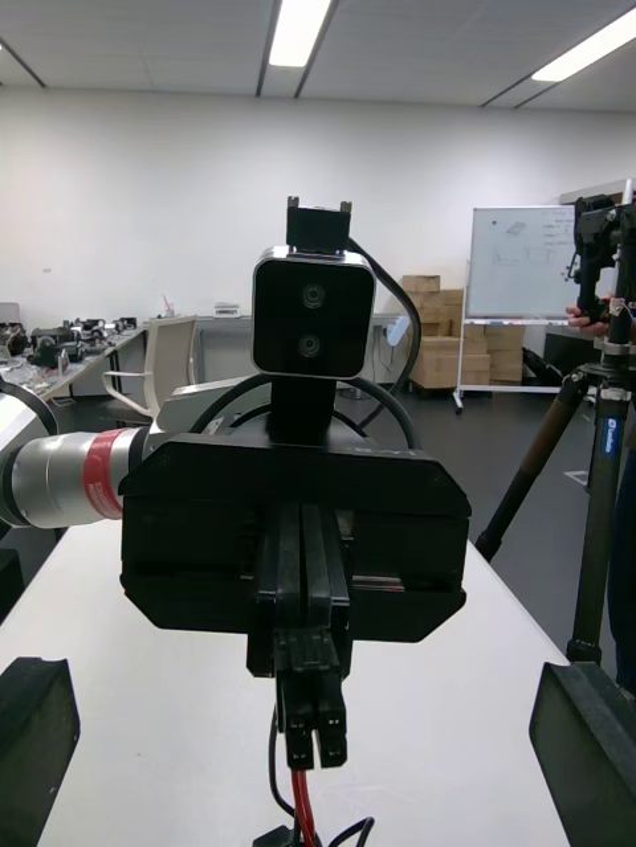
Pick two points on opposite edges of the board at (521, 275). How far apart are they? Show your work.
True size ≈ 88.8 cm
Edges: (521, 208), (521, 318)
Apparent size = 318 − 208 = 110 px
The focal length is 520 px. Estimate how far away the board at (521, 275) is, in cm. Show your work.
Distance = focal length × true size / apparent size = 520 × 88.8 / 110 = 419.8 cm
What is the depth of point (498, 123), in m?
4.91
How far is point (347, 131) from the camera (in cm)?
474.7
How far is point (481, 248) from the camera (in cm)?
430.7
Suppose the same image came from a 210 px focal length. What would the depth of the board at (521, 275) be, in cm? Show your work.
Distance = focal length × true size / apparent size = 210 × 88.8 / 110 = 169.5 cm
